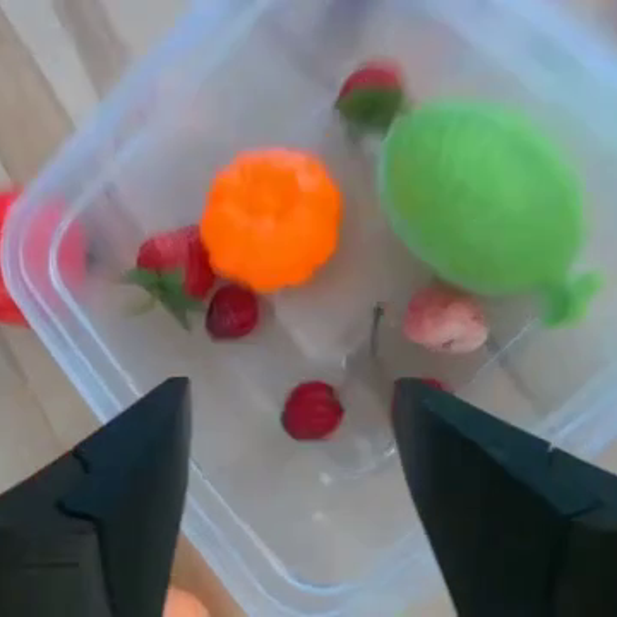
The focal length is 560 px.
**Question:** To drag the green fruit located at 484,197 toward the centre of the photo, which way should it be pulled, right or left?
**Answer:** Left

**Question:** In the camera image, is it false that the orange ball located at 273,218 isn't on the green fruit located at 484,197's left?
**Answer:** Yes

